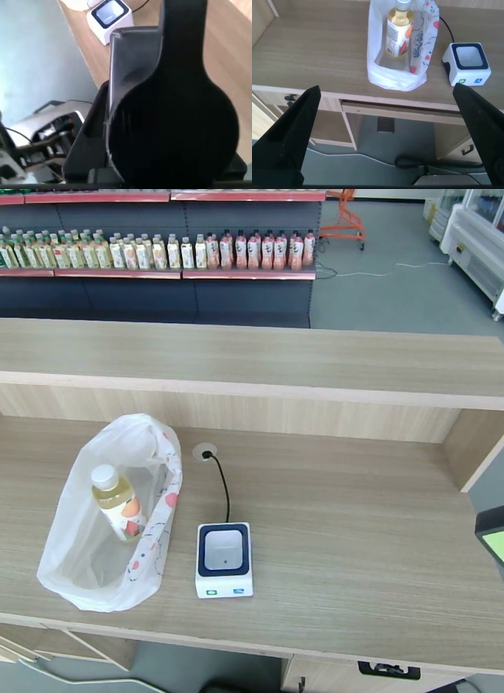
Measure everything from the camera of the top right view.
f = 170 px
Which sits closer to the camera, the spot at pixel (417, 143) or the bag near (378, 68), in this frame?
The bag near (378, 68)
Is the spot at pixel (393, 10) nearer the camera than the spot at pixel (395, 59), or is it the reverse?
The spot at pixel (393, 10)
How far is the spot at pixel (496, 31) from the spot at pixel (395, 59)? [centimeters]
39.4 centimetres
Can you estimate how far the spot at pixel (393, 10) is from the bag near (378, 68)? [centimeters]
16.0 centimetres
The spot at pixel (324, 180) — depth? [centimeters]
95.3 centimetres
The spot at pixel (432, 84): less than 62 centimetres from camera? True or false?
True
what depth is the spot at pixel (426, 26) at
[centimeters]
49.1 centimetres
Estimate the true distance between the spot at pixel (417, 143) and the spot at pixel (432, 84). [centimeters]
69.2 centimetres
